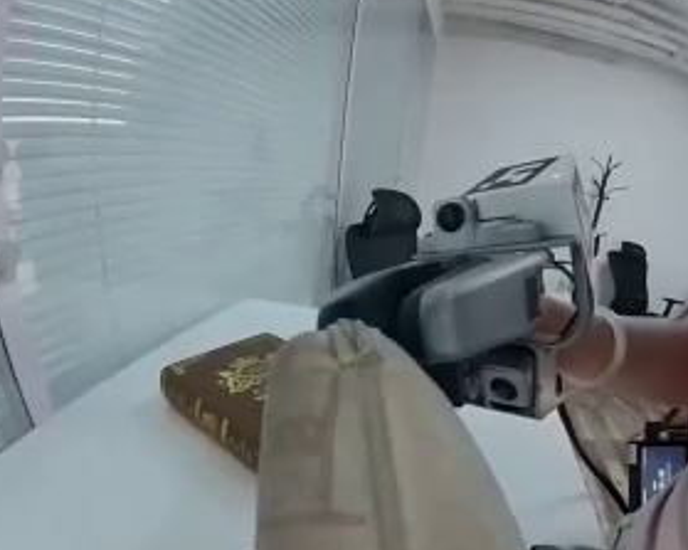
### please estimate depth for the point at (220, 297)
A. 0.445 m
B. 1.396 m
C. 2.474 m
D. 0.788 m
D

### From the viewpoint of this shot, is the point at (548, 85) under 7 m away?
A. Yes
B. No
A

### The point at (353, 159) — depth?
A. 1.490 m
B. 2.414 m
A

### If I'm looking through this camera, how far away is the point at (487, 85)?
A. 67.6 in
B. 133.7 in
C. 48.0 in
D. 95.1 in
B

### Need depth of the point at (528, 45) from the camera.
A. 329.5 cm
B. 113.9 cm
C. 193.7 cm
A

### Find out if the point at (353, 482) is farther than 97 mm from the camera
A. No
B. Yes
A

